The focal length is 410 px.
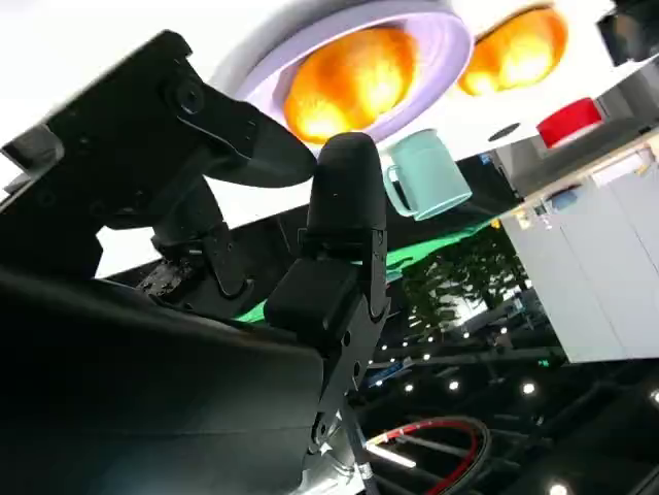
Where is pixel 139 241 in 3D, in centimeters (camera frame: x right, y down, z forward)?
(-21.4, -1.1, 45.2)

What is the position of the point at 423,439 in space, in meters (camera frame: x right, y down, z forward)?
(0.899, 1.807, 3.849)

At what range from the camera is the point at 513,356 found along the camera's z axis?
3.716 meters

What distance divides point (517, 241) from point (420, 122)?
8.319 feet

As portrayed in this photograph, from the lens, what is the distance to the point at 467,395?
387.2 cm

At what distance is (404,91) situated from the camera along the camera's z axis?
0.874 feet

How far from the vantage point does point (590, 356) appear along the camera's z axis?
2555 mm

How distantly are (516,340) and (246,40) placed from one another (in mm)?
4063

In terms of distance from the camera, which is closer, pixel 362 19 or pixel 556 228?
pixel 362 19

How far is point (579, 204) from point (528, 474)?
1855 mm

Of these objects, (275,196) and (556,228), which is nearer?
(275,196)

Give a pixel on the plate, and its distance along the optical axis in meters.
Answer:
(432,31), 0.278 meters

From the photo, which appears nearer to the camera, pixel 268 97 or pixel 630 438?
pixel 268 97

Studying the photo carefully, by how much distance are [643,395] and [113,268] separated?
353.8cm

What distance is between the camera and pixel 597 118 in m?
0.669

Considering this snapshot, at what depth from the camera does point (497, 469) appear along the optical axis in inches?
114.45

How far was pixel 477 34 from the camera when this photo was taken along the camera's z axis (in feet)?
1.067

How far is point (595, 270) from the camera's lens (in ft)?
7.643
